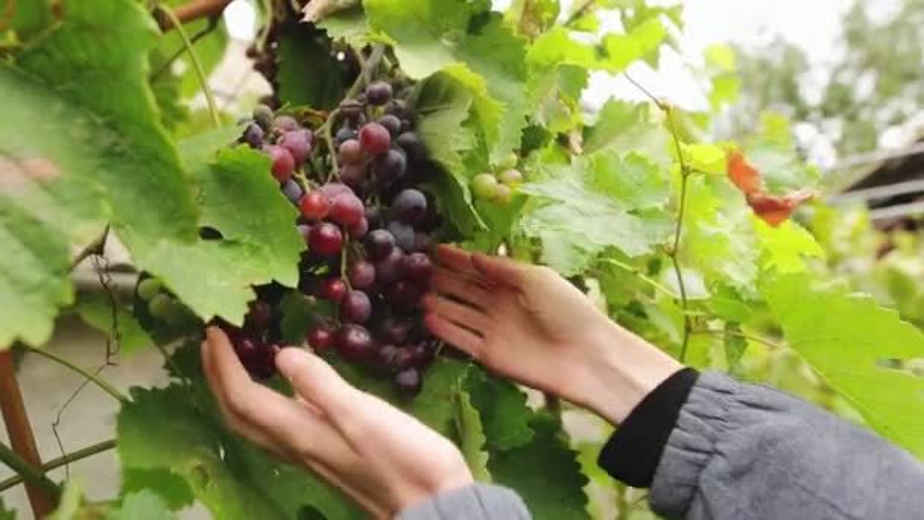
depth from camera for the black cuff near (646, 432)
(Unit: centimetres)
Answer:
About 117.4 cm.
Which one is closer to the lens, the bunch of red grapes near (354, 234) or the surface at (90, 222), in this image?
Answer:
That would be the surface at (90, 222).
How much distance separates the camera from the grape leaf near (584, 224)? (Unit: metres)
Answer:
Its depth is about 1.117 m.
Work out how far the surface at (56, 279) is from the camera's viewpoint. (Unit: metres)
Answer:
Roughly 0.831 m.
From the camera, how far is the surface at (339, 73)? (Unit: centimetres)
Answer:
Close to 120.3 cm.
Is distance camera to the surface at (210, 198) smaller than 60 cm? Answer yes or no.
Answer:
No
